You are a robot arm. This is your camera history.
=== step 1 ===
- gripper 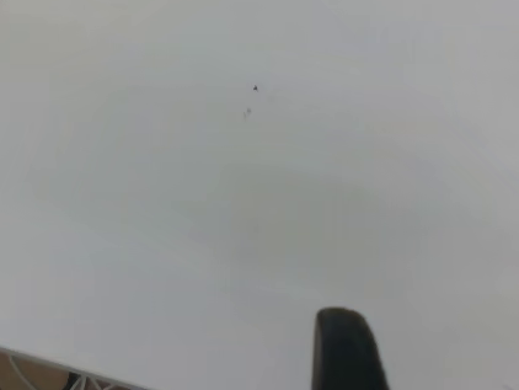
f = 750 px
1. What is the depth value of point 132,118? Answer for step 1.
56.0cm.
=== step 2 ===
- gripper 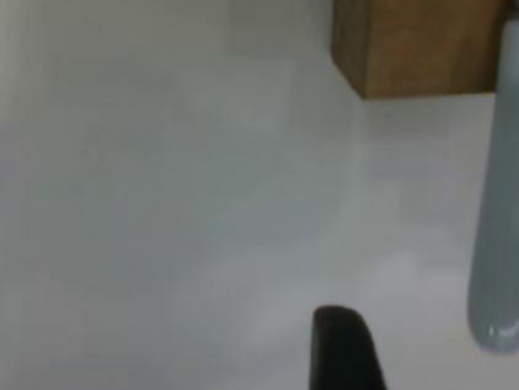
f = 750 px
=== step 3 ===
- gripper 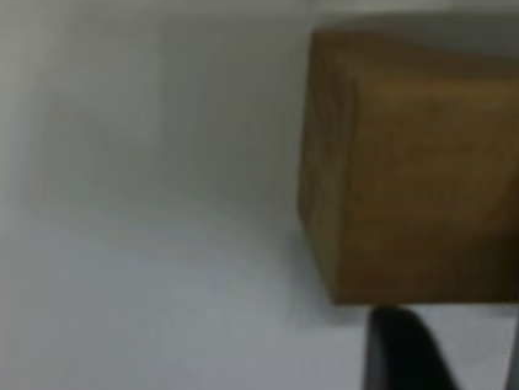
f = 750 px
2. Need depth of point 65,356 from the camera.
15.2cm.
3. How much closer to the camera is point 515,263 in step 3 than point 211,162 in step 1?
44.7cm.
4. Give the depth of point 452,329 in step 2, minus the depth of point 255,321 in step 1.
-28.0cm.
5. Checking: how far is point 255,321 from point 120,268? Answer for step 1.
9.8cm.
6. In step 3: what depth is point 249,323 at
15.3cm.
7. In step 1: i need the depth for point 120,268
50.7cm.
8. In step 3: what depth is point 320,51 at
11.5cm.
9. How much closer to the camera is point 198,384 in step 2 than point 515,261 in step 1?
30.5cm.
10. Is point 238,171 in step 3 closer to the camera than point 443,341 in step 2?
Yes.
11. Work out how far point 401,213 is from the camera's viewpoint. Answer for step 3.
9.5cm.
